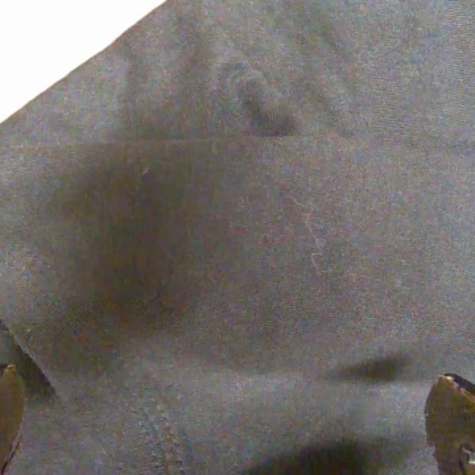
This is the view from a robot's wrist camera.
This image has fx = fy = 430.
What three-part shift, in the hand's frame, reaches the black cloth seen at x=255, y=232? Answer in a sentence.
It's 0.4 inches to the right, 0.0 inches up and 3.2 inches forward.
